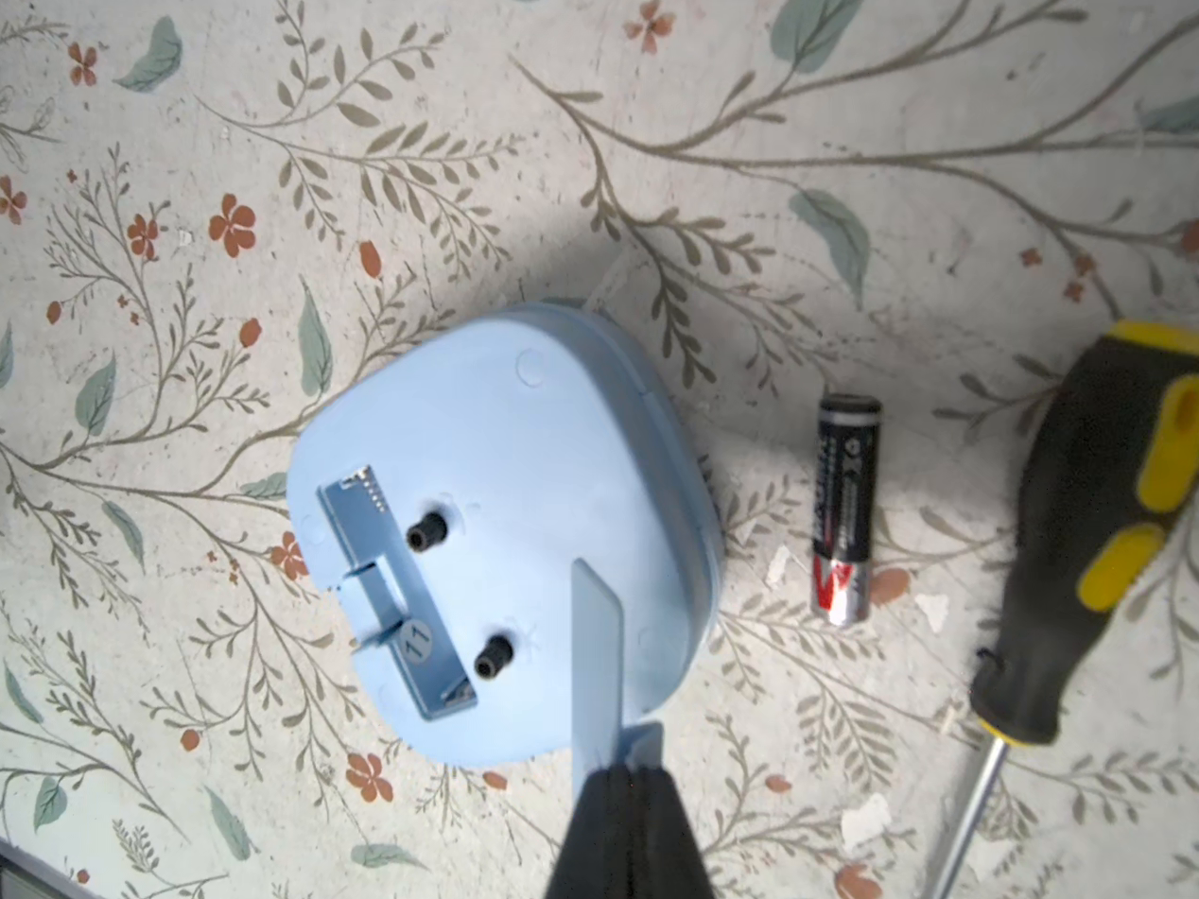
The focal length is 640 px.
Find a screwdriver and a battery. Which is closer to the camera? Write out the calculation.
Screwdriver: pixel (1114, 461), depth ≈ 11.4 cm
Battery: pixel (849, 414), depth ≈ 13.7 cm
Depths: 11.4 < 13.7
Closer: screwdriver
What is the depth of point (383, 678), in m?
0.153
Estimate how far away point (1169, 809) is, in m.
0.145
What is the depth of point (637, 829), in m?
0.080
